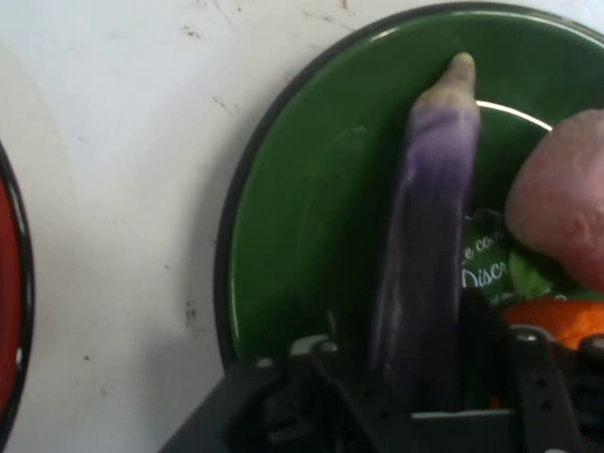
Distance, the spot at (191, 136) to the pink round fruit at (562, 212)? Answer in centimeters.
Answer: 14.4
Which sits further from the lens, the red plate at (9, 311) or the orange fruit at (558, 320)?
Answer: orange fruit
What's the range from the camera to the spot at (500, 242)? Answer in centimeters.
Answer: 24.3
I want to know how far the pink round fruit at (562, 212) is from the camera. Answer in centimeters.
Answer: 20.8
